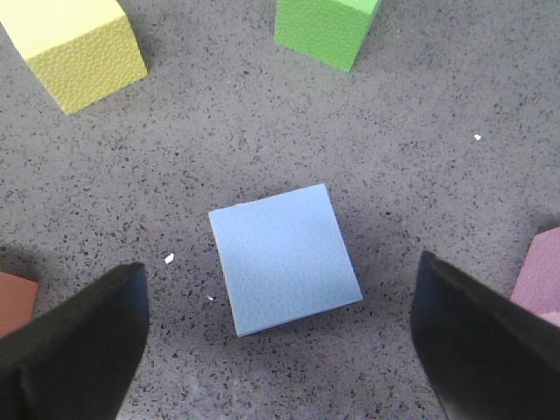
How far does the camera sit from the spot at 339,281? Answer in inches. Somewhere near 7.9 inches.
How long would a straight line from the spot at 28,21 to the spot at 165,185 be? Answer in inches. ~4.6 inches
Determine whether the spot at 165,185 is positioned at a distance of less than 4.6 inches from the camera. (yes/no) No.
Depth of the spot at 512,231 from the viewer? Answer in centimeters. It's 28.0 centimeters away.
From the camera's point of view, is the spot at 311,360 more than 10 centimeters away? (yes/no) Yes.
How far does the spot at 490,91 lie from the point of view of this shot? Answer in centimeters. About 31.6 centimeters from the camera.
